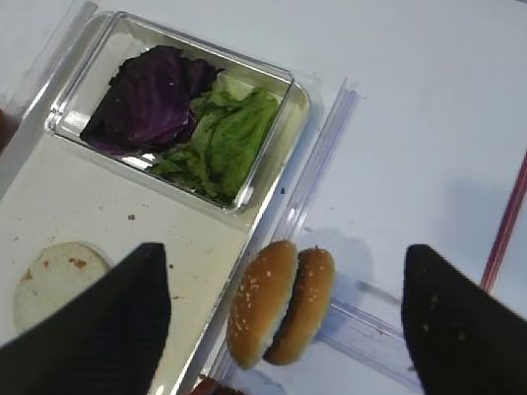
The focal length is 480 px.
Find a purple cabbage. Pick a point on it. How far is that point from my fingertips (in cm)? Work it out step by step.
Where the fingertips would meet: at (285, 280), depth ≈ 11.9 cm
Purple cabbage: at (144, 115), depth ≈ 43.8 cm
Ahead = object depth - fingertip depth = 43.8 - 11.9 = 31.9 cm
Right of the fingertips ≈ -12.9 cm
Down from the fingertips ≈ -6.2 cm
Straight-line distance = √(ahead² + right² + down²) = √(31.9² + (-12.9)² + (-6.2)²) = 35.0 cm
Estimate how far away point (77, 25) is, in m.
0.530
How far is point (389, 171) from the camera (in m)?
0.438
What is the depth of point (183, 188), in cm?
44.4
